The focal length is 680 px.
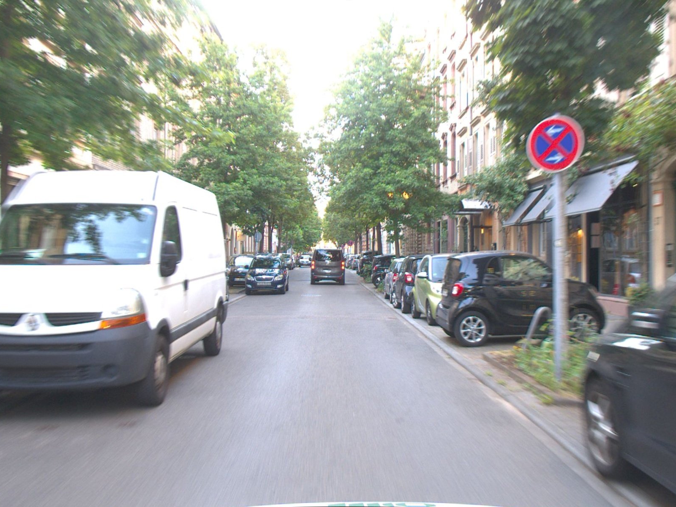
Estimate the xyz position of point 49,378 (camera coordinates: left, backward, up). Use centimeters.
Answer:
(261, -621, -108)

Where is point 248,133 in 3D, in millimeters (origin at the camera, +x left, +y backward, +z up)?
(3574, -27265, 4558)

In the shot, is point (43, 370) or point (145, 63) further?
point (145, 63)

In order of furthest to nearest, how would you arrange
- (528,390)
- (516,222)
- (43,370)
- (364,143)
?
1. (364,143)
2. (516,222)
3. (528,390)
4. (43,370)

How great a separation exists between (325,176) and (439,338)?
25.4m

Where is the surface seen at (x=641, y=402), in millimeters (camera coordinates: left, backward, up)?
(-1892, -4236, -882)

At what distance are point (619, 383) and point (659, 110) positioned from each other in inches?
310

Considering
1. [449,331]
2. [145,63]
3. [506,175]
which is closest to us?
[145,63]

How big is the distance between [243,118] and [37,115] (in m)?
20.3

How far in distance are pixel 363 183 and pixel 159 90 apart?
56.4ft

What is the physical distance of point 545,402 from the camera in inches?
282

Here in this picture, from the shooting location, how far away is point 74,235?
8281mm

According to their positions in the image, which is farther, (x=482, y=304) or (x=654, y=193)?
(x=654, y=193)

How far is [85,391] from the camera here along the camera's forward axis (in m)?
6.28

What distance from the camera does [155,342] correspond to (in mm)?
6578

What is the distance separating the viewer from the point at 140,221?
8287 millimetres

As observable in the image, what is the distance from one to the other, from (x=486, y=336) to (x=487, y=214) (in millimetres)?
18652

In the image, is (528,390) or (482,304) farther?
(482,304)

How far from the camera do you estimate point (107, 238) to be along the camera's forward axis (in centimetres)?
821

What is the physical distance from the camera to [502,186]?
22.8m

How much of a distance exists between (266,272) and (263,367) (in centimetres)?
1828

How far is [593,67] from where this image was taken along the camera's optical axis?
8.06m

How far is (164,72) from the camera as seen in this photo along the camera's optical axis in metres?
9.89
